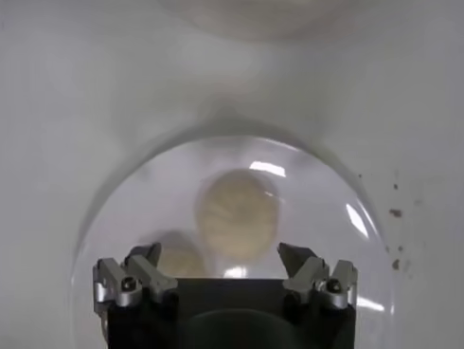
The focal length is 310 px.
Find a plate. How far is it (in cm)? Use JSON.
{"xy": [147, 213], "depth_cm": 30.2}
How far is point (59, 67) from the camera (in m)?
0.32
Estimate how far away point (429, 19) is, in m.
0.36
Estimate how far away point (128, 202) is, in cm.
29.5
